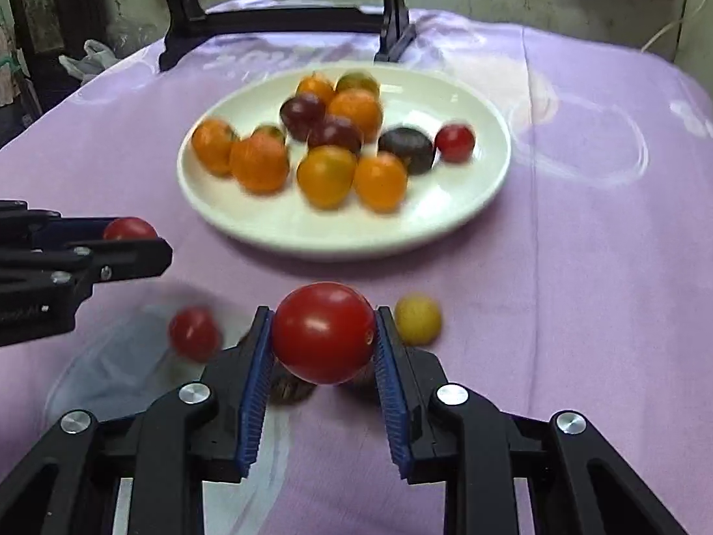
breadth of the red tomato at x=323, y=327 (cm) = 2.8
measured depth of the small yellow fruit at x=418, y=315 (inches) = 7.6
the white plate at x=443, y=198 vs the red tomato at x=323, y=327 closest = red tomato
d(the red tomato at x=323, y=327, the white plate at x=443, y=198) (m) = 0.193
